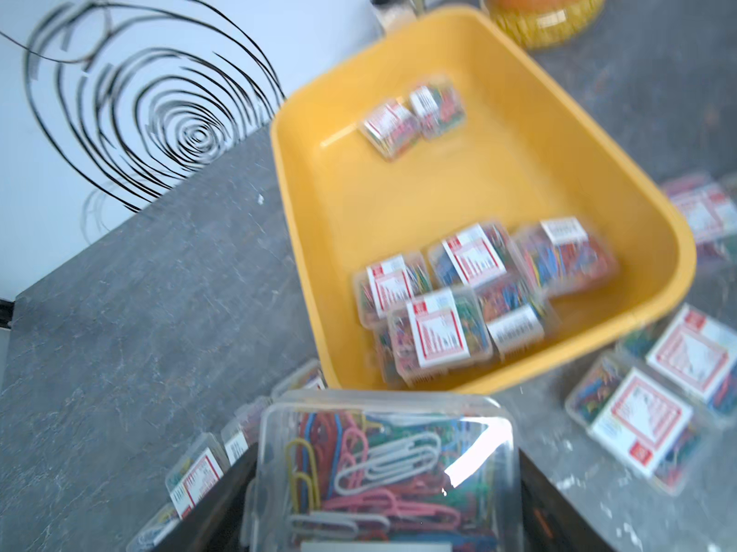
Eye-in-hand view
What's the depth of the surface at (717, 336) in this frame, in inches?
Depth: 7 in.
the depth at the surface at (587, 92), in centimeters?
It's roughly 31 cm from the lens.
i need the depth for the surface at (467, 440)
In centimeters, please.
The camera is 7 cm from the surface at (467, 440).
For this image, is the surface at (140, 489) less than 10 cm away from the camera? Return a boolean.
False
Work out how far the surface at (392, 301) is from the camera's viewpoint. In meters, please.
0.27 m or so.
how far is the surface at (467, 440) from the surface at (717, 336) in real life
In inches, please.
Just about 9 in.
